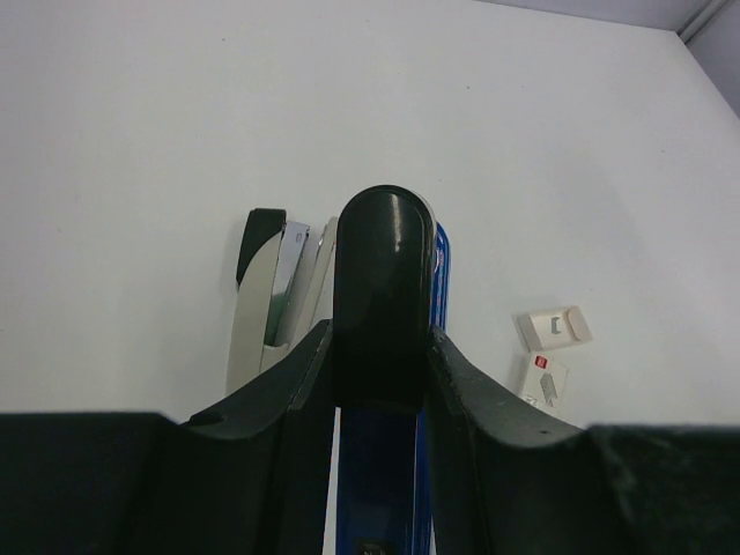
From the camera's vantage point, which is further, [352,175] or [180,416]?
[352,175]

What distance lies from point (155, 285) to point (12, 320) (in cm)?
7.8

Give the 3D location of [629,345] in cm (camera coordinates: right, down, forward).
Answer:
(21.6, 5.7, 38.2)

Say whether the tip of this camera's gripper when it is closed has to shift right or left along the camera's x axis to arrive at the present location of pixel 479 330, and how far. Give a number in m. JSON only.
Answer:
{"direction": "right", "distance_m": 0.078}

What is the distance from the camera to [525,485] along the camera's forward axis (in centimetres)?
4.3

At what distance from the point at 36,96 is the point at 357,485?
377 mm

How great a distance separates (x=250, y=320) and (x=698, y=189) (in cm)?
53.5

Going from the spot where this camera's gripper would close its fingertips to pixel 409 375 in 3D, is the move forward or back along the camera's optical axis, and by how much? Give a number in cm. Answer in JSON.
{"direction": "back", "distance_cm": 2.7}

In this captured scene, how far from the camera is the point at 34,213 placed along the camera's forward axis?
29.2 cm

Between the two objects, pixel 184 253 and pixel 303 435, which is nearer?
pixel 303 435

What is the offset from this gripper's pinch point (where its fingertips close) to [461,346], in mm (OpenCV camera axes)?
(63, 31, 186)

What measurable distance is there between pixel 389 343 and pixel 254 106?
33.0 centimetres

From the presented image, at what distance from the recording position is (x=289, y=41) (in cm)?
44.1

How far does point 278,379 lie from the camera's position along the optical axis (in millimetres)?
96

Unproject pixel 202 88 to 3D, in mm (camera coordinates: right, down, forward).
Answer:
(-147, -161, 381)

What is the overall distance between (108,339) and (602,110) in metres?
0.570

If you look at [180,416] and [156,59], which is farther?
[156,59]

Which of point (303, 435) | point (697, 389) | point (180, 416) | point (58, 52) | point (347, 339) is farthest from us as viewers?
point (697, 389)

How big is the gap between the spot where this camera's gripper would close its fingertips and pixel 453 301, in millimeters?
212

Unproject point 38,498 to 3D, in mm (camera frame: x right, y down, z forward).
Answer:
(-23, 15, 31)

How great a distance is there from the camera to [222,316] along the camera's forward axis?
0.296m

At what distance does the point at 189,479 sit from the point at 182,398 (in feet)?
0.833

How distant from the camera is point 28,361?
252 mm

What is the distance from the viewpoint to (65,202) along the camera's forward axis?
11.86 inches

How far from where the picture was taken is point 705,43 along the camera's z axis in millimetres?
724

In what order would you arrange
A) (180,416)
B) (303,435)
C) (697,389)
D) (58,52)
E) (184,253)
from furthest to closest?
(697,389), (58,52), (184,253), (180,416), (303,435)

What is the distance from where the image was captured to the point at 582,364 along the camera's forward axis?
358 mm
